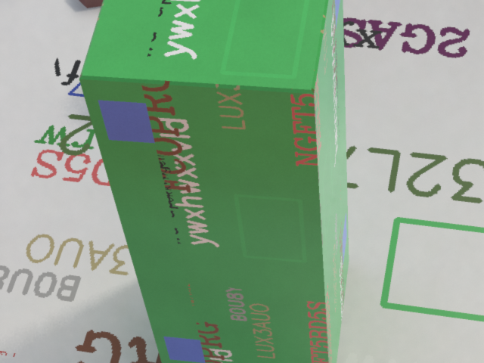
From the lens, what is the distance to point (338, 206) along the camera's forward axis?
0.45 meters

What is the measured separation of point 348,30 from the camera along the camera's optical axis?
61.9 cm

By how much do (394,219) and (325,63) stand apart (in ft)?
0.65

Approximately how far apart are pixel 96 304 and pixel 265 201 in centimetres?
17.5

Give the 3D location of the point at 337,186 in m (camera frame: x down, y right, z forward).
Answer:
(0.002, 0.035, 0.442)

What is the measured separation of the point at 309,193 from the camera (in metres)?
0.37

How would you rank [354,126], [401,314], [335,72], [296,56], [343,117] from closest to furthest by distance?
[296,56]
[335,72]
[343,117]
[401,314]
[354,126]

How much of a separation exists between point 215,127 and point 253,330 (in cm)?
12.1

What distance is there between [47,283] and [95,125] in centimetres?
19.5

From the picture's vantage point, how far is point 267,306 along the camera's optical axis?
43.5cm

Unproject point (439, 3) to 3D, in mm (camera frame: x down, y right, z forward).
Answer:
(-92, 102, 624)

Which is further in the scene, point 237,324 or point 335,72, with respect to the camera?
point 237,324

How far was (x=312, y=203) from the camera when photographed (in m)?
0.38

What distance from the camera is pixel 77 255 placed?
550 millimetres

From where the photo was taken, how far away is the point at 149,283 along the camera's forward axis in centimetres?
43.5

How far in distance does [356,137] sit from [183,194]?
207mm

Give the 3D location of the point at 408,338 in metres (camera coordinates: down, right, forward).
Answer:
(0.066, 0.071, 0.511)

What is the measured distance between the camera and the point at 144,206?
1.295ft

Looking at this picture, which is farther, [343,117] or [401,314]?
[401,314]

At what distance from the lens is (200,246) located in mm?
409

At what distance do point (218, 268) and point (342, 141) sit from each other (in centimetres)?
7.2

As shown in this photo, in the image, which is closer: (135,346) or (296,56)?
(296,56)

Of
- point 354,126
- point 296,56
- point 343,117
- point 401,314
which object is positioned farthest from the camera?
point 354,126
